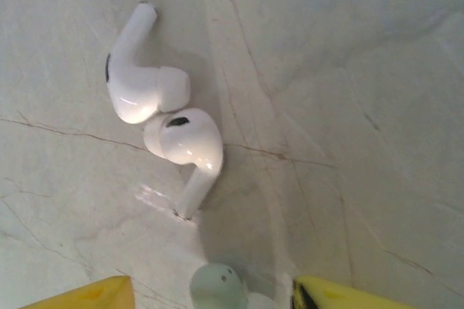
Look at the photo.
* **the earbud at x=140, y=91 lateral offset relative to the gripper:** Left: 1.9 cm.
* **the earbud at x=140, y=91 depth:** 8.9 cm.
* **in-hand camera vertical offset from the gripper axis to the earbud at x=140, y=91:** Up: 5.1 cm.
